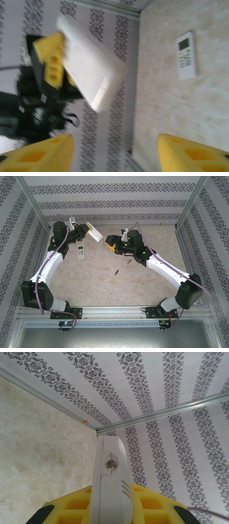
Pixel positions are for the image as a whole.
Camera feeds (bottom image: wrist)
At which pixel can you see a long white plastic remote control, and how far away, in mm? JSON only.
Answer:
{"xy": [109, 488], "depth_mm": 58}

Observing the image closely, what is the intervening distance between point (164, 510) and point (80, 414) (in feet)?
2.409

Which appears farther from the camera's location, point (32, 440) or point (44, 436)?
point (44, 436)

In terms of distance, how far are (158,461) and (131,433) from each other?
0.756 feet

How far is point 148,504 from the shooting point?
0.072 metres

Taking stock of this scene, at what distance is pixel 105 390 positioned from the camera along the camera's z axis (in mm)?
587

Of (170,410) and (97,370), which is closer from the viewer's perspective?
(97,370)

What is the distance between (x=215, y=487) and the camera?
0.673m

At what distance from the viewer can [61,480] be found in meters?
0.514

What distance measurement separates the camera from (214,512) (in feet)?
2.110

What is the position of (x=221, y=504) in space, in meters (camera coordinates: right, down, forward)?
(0.514, 0.305, 0.651)

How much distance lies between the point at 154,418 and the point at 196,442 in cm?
26.1

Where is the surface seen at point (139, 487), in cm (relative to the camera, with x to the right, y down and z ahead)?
(1.6, 2.9, 8.4)

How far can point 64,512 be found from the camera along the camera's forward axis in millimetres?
58

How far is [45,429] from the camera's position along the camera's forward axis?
498mm

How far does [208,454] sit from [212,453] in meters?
0.018

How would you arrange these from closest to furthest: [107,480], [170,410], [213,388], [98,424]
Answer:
1. [107,480]
2. [213,388]
3. [170,410]
4. [98,424]

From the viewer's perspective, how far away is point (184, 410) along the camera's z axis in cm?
79.9
